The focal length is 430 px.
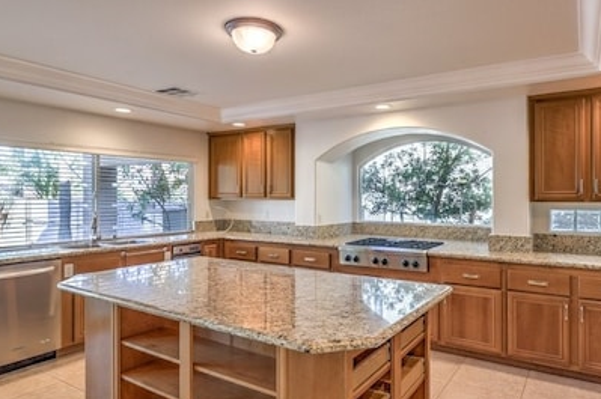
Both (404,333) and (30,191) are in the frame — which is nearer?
(404,333)

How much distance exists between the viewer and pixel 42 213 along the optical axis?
14.1ft

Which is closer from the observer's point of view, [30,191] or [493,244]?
[493,244]

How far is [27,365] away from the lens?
3633mm

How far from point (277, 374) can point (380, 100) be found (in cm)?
272

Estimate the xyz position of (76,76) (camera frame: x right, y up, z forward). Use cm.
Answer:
(-174, 96, 363)

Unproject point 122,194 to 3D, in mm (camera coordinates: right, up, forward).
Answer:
(-1904, 35, 4906)

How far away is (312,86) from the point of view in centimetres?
387

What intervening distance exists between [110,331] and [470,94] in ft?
10.0

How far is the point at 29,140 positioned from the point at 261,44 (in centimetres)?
278

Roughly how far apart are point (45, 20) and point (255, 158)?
2890 mm

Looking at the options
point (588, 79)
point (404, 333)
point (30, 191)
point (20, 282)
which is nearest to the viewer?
point (404, 333)

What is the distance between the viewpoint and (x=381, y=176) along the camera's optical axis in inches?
197

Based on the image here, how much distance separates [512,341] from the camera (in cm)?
313

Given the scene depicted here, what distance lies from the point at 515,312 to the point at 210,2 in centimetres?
296

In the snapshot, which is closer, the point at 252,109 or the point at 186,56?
the point at 186,56

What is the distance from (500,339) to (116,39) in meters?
3.46

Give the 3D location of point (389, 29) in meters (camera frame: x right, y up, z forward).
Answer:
(0.54, 1.00, 2.54)

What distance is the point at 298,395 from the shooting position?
1.64 meters

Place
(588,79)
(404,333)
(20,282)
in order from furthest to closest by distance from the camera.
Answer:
(20,282)
(588,79)
(404,333)

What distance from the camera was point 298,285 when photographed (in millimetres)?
2344

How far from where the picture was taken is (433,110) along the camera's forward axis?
3.95 m

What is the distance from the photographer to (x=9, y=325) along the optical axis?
11.4 feet
